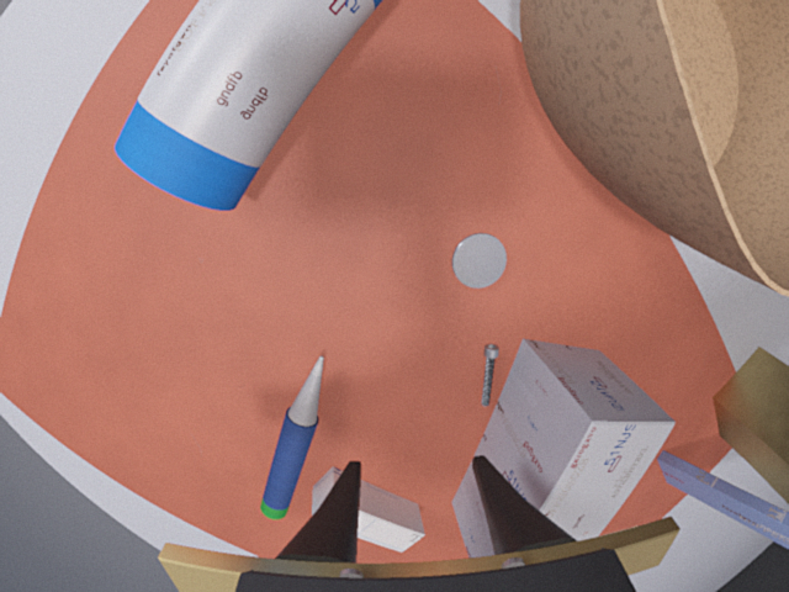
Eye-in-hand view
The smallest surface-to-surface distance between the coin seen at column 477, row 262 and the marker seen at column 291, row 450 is 0.059m.
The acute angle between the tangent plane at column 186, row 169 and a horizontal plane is 23 degrees.
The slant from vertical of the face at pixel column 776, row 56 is 15 degrees.
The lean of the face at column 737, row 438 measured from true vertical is 0 degrees.
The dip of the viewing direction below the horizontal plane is 68 degrees.
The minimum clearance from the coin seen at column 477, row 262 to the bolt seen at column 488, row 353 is 0.026m.
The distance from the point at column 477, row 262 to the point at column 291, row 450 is 0.108m.
